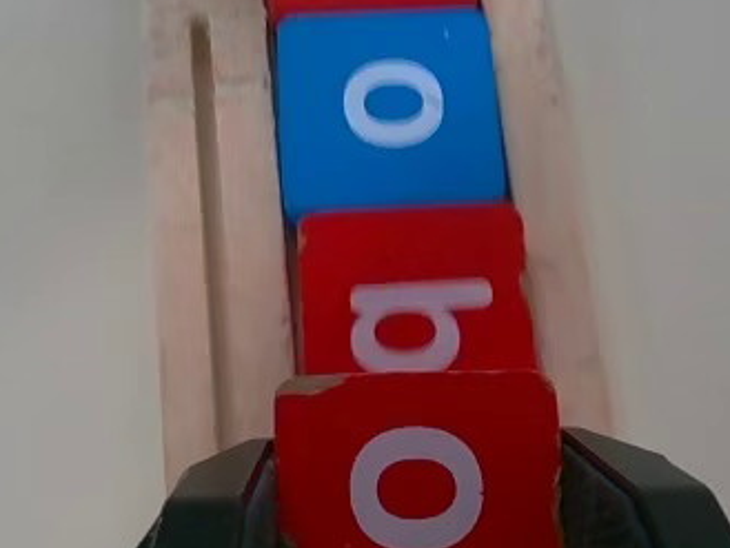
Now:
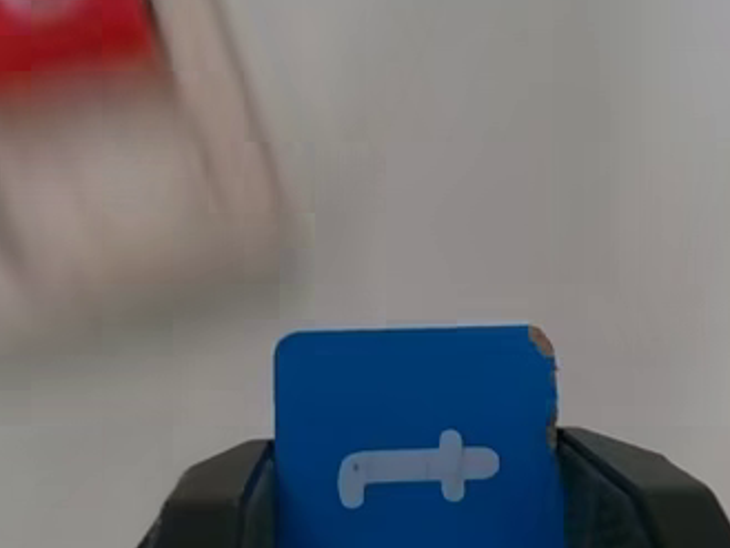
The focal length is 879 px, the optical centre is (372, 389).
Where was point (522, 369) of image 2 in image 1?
moved
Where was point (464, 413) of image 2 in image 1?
moved
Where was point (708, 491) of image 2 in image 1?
on the gripper
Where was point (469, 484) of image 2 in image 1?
moved
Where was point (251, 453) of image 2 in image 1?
on the gripper
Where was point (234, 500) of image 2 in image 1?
on the gripper
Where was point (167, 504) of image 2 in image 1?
on the gripper
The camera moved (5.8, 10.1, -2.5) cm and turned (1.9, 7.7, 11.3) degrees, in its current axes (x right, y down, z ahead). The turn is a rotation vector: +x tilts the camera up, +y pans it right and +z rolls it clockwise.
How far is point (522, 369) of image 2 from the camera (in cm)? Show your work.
In image 1: it moved, so can't triangulate
Depth ≈ 9.7 cm
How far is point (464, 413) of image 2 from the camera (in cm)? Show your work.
In image 1: it moved, so can't triangulate
Depth ≈ 9.6 cm
